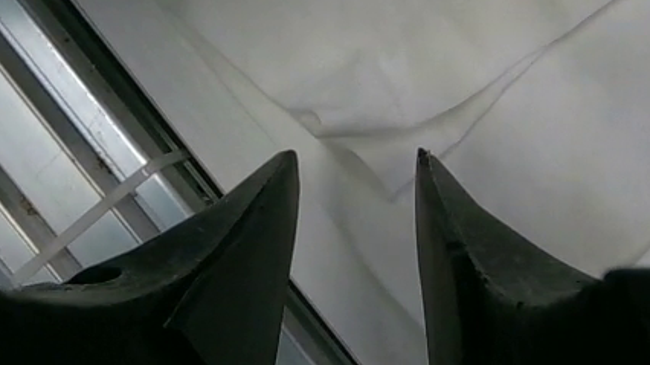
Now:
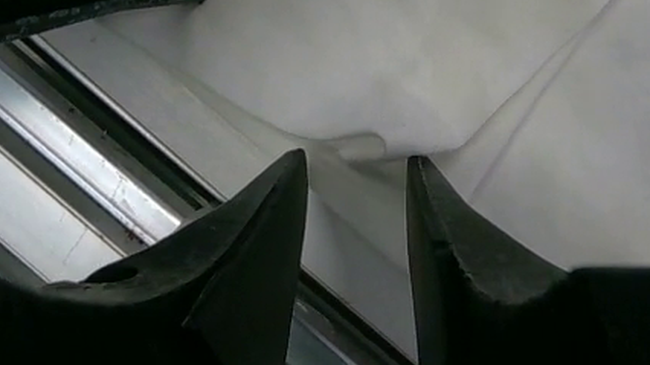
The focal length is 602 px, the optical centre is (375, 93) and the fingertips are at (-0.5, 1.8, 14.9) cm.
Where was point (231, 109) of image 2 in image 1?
[216, 63]
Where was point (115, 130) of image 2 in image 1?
[103, 65]
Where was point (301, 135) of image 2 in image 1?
[279, 100]
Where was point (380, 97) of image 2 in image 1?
[359, 73]
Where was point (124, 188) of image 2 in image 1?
[101, 121]
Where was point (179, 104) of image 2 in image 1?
[169, 49]
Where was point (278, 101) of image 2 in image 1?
[263, 62]
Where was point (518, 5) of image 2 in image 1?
[500, 7]
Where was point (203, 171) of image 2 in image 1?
[178, 118]
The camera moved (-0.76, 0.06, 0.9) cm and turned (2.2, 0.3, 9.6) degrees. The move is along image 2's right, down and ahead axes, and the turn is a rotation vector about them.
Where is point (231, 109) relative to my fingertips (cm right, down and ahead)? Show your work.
Same point in image 1: (216, 63)
Lens distortion: small
Corrected for the turn = (216, 63) rotated by (-2.2, -0.3, -9.6) degrees = (212, 113)
Disparity in x = 212 − 231 = -19 px
Pixels from centre = 212 − 375 = -163 px
Depth = (focal length × move right − pixels from centre × move ahead) ÷ disparity = (602 × (-0.76) − (-163) × 0.9) ÷ (-19) = (-457.52 − (-146.7)) ÷ (-19) = -310.82 ÷ (-19) = 16.4 cm
Right of the camera = (x − centre x) × depth ÷ focal length = (231 − 375) × 16.4 ÷ 602 = -3.9 cm
Down from the camera = (y − centre y) × depth ÷ focal length = (109 − 93) × 16.4 ÷ 602 = 0.4 cm
Offset = (right, down, depth) − fingertips = (-3.9, 0.4, 16.4) − (-0.5, 1.8, 14.9) = (-3.4, -1.4, 1.5) cm
Between the fingers? no
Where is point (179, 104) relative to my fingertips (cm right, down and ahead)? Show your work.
Same point in image 1: (169, 49)
Lens distortion: small
Corrected for the turn = (169, 49) rotated by (-2.2, -0.3, -9.6) degrees = (163, 107)
Disparity in x = 163 − 179 = -16 px
Pixels from centre = 163 − 375 = -212 px
Depth = (focal length × move right − pixels from centre × move ahead) ÷ disparity = (602 × (-0.76) − (-212) × 0.9) ÷ (-16) = (-457.52 − (-190.8)) ÷ (-16) = -266.72 ÷ (-16) = 16.7 cm
Right of the camera = (x − centre x) × depth ÷ focal length = (179 − 375) × 16.7 ÷ 602 = -5.4 cm
Down from the camera = (y − centre y) × depth ÷ focal length = (104 − 93) × 16.7 ÷ 602 = 0.3 cm
Offset = (right, down, depth) − fingertips = (-5.4, 0.3, 16.7) − (-0.5, 1.8, 14.9) = (-4.9, -1.5, 1.8) cm
Between the fingers? no
